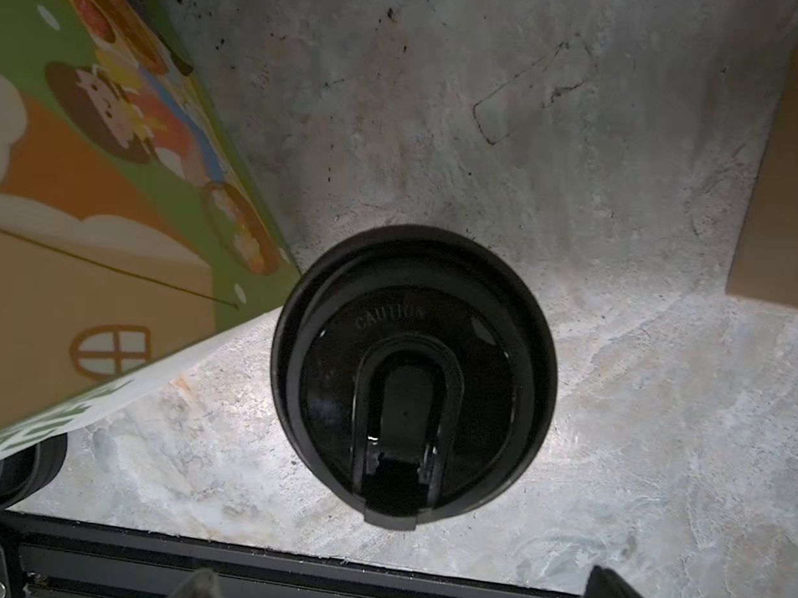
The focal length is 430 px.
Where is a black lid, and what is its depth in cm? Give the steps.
Pixel: (411, 343)
Edge pixels: (307, 272), (519, 474)
Span in the image = sqrt((519 - 307)^2 + (474 - 272)^2) = 293 px
Actual span: about 8.4 cm
Depth = focal length * actual span / span in the image = 430 * 8.4 / 293 = 12.3 cm
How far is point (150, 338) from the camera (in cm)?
11.1
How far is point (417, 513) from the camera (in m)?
0.13
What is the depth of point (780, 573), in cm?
23.4
